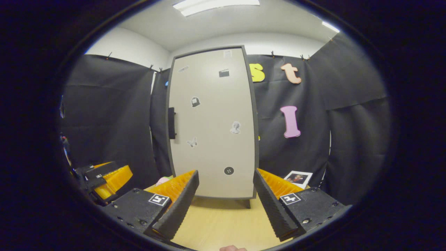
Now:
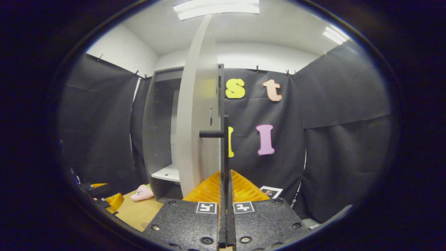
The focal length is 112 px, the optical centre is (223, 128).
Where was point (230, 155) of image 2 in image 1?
[258, 138]
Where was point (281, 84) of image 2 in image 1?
[298, 68]
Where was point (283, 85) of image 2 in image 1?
[300, 69]
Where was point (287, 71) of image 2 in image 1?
[301, 56]
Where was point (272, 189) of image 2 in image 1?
[302, 174]
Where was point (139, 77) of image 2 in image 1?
[154, 71]
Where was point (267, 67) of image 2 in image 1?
[282, 53]
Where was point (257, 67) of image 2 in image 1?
[272, 52]
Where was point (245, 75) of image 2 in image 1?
[261, 60]
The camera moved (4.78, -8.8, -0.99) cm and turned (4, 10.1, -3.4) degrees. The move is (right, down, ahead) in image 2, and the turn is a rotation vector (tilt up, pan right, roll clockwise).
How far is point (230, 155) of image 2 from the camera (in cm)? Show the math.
Same point in image 1: (258, 138)
Lens distortion: too large to triangulate
Estimated depth ≈ 94.7 cm
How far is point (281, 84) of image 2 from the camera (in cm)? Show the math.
Same point in image 1: (298, 68)
Lens distortion: too large to triangulate
Estimated depth ≈ 100.5 cm
